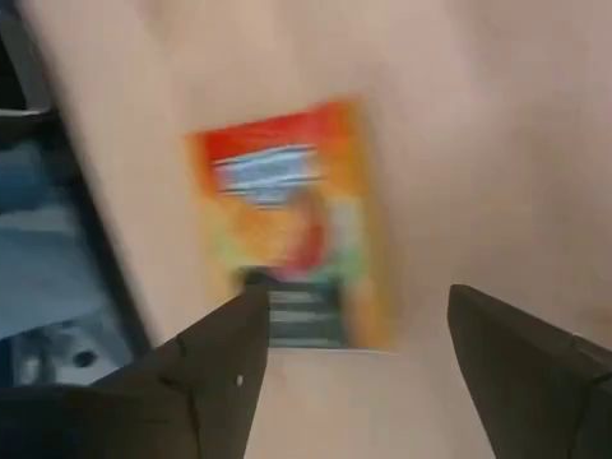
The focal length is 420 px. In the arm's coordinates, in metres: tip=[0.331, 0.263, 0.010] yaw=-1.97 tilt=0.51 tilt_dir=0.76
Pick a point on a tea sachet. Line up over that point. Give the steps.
Tea sachet: pixel (286, 222)
Where the gripper would land: (380, 289)
Error right in the picture ≈ -0.031 m
Error up in the picture ≈ 0.019 m
Picture right, in the arm's axes = (cos(yaw), sin(yaw)) = (cos(-1.97), sin(-1.97)) = (-0.389, -0.921)
Picture up, in the arm's axes = (-sin(yaw), cos(yaw)) = (0.921, -0.389)
Move = error right · picture right + error up · picture up = -0.031 · (-0.389, -0.921) + 0.019 · (0.921, -0.389) = (0.030, 0.021) m
Target = tip + move = (0.331, 0.263) + (0.030, 0.021) = (0.361, 0.284) m
Distance to move = √(0.030² + 0.021²) = 0.037 m
Lined up already (within 0.02 m)? 0.037 ≥ 0.02, so no
